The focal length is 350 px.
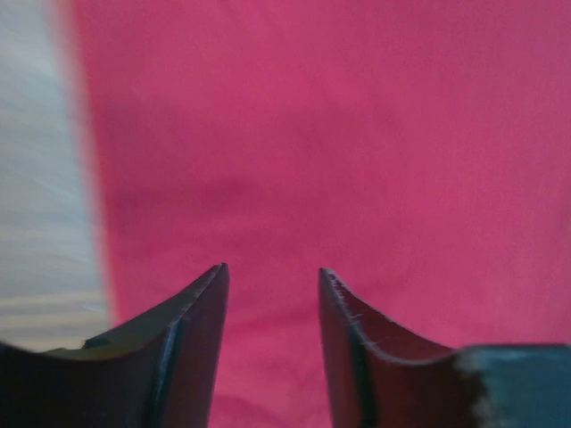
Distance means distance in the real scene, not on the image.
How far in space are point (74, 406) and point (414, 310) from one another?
11.09 inches

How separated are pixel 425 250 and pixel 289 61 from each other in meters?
0.174

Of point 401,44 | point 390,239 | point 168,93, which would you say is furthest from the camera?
point 390,239

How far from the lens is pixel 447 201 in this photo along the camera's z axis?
0.875 feet

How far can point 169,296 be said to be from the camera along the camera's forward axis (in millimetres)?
230

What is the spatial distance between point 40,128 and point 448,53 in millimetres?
252

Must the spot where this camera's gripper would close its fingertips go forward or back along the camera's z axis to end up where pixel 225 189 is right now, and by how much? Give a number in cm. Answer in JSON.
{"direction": "forward", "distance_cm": 7.1}

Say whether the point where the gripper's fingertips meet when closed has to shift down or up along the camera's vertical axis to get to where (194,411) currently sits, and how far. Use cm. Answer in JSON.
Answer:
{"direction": "down", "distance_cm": 3.0}

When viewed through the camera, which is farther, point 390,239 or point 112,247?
point 390,239

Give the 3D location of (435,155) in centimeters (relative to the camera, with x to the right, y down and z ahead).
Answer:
(10.5, -4.5, 25.2)

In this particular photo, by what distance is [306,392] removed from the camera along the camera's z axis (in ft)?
0.936

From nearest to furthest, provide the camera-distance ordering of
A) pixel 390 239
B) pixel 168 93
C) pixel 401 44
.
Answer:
pixel 168 93
pixel 401 44
pixel 390 239

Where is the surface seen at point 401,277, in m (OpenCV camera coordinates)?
(0.087, 0.049, 0.277)

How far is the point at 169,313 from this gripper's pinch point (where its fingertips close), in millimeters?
61

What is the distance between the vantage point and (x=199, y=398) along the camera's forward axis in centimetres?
10.2

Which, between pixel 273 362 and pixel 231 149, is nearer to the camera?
pixel 231 149

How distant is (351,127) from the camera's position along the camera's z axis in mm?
229

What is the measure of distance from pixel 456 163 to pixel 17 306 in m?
0.307

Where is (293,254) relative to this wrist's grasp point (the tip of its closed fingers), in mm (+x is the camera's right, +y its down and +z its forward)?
(9, 2, 96)

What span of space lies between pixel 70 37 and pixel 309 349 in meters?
0.253

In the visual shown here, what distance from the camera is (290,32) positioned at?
202 mm

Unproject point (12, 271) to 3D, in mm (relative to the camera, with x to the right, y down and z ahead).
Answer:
(-162, 32, 200)

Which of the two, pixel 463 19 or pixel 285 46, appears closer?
pixel 285 46

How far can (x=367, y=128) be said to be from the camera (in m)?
0.232

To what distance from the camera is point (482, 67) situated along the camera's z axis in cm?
24.1

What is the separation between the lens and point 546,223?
302 millimetres

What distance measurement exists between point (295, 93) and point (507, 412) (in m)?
0.206
